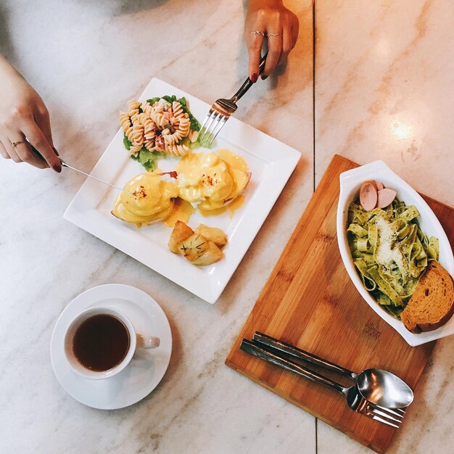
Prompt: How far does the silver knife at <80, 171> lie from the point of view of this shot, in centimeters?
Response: 86.5 cm

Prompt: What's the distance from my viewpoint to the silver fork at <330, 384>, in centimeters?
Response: 80.9 cm

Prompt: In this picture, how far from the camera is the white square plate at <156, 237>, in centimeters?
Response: 86.6 cm

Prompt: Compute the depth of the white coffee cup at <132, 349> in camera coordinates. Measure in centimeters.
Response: 78.9 cm

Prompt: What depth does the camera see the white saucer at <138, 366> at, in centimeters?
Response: 83.5 cm

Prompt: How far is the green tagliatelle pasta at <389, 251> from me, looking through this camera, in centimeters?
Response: 77.7 cm

